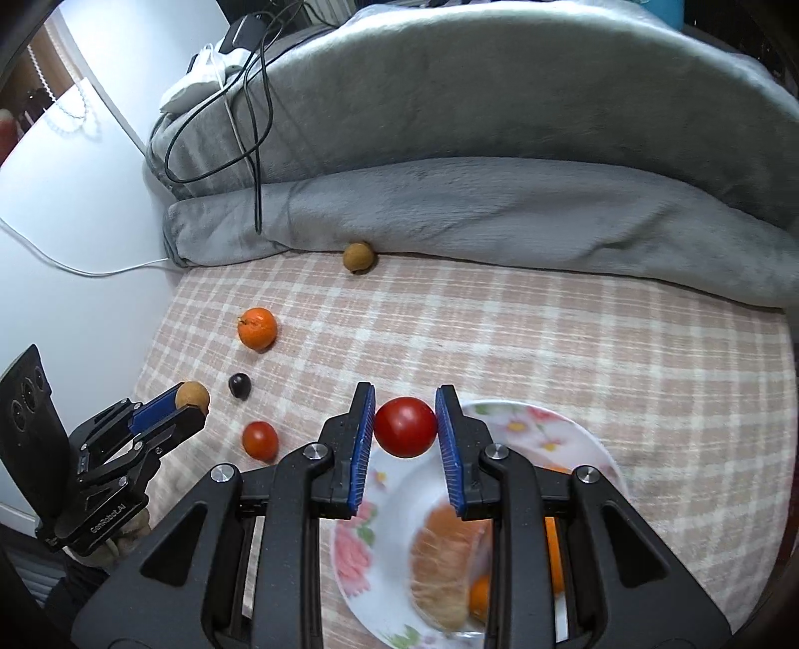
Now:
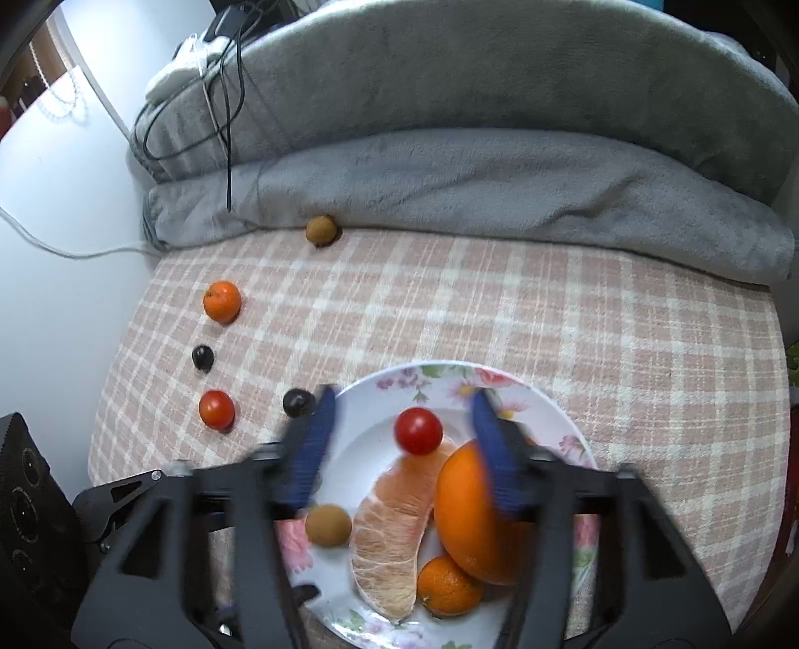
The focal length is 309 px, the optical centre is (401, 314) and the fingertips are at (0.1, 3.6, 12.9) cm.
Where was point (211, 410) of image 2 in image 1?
[255, 441]
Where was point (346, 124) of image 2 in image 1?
[382, 148]
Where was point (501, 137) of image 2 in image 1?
[540, 169]
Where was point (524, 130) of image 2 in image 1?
[563, 162]
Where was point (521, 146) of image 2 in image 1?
[560, 179]
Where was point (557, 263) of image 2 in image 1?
[592, 294]
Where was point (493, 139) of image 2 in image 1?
[533, 171]
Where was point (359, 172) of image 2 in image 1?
[397, 200]
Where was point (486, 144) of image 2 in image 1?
[526, 176]
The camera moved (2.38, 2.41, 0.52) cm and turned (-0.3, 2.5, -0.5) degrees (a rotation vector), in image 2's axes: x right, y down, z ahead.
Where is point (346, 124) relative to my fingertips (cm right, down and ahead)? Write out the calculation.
Same point in image 1: (382, 148)
Lens distortion: too large to triangulate
Depth ≈ 24.4 cm
Right of the camera ≈ -5.1 cm
Down from the camera ≈ -17.7 cm
From the fingertips = (right, down, depth) - fingertips = (-5.1, -17.7, 24.4) - (0.1, 3.6, 12.9) = (-5.2, -21.3, 11.5) cm
Is that point where the fingertips would close? no
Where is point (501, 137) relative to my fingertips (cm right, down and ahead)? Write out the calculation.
Same point in image 1: (540, 169)
Lens distortion: too large to triangulate
Depth ≈ 20.2 cm
Right of the camera ≈ 7.7 cm
Down from the camera ≈ -13.8 cm
From the fingertips = (right, down, depth) - fingertips = (7.7, -13.8, 20.2) - (0.1, 3.6, 12.9) = (7.6, -17.4, 7.3) cm
Is that point where the fingertips would close? no
